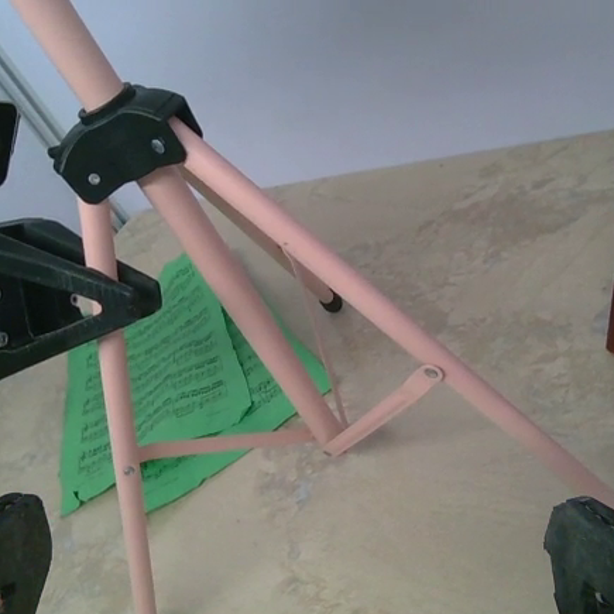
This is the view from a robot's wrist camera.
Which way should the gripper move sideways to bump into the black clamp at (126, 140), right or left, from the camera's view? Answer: left
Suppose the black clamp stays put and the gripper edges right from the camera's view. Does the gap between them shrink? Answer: no
